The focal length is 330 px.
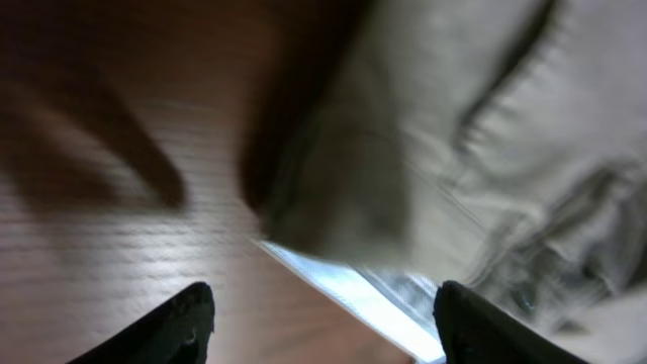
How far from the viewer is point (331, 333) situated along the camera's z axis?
0.182 meters

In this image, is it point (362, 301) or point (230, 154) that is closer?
point (230, 154)

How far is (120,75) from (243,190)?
50 mm

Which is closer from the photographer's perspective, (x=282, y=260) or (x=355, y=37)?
(x=355, y=37)

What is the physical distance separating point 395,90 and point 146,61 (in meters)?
0.083

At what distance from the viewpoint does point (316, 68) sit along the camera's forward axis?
4.37 inches

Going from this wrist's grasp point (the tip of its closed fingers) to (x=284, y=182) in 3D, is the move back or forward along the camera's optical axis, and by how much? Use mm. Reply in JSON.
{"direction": "forward", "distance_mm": 27}

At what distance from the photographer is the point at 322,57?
110 millimetres

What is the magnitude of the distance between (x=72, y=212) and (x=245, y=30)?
0.072 m

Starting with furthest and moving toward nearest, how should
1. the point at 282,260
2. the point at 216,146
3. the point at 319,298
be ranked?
1. the point at 319,298
2. the point at 282,260
3. the point at 216,146

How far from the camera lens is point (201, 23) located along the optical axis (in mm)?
89

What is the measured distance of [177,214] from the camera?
0.108 metres

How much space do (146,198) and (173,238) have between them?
0.057 feet

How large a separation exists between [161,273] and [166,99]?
2.38 inches

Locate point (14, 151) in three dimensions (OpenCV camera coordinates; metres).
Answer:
(-0.077, -0.008, 0.080)

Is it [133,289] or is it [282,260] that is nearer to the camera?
[133,289]

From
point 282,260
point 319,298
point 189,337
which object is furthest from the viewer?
point 319,298

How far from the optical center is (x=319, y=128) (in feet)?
0.390

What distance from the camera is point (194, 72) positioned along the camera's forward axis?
93mm

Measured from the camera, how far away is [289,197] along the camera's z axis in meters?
0.123

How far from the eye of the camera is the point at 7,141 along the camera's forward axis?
79mm

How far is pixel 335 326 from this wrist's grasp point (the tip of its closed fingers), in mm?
96

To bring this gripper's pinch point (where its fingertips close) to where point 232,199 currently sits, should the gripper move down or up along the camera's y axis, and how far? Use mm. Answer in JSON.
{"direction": "up", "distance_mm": 28}

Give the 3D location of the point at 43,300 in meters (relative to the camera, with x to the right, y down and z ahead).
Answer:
(-0.085, 0.036, 0.098)

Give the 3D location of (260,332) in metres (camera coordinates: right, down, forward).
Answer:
(-0.031, 0.070, 0.153)

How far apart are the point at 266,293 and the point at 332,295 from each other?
0.038 metres

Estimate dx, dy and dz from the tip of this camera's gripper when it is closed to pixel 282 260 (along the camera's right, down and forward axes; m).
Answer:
(-0.018, -0.001, 0.045)
